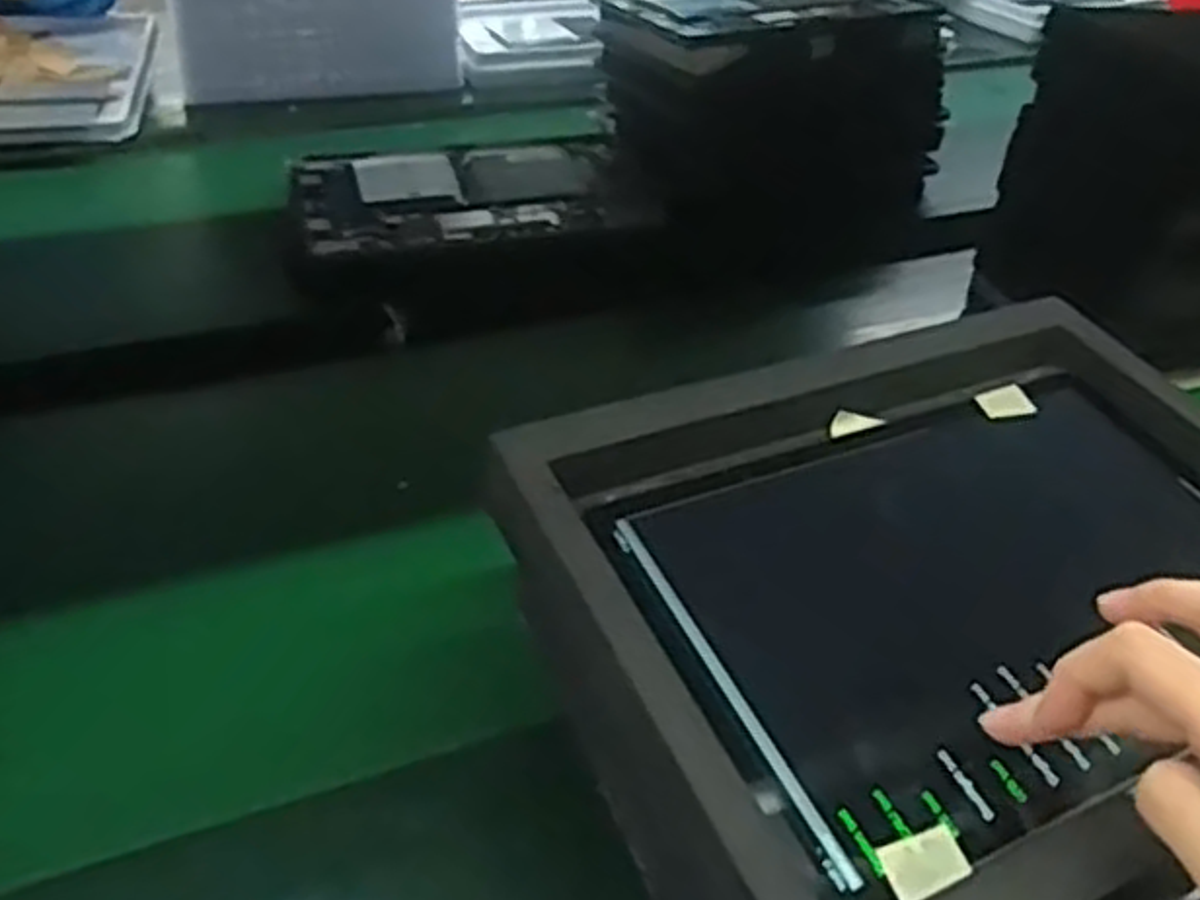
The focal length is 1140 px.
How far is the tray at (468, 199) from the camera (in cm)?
85.2
